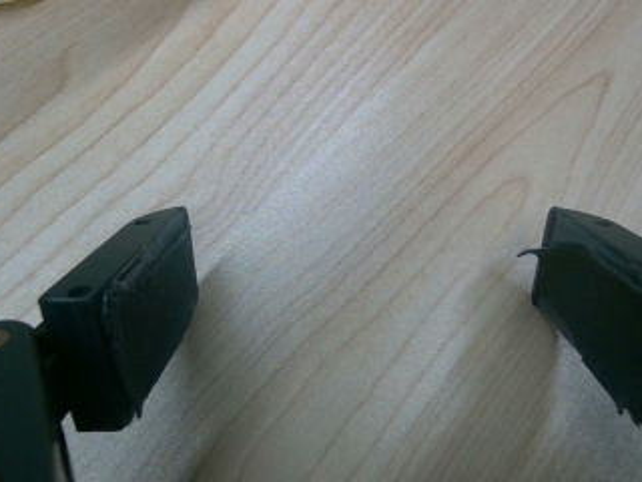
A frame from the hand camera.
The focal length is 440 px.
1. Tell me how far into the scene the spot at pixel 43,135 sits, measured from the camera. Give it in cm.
12 cm
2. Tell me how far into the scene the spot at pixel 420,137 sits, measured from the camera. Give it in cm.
12 cm
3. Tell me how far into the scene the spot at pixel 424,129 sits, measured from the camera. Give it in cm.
12 cm
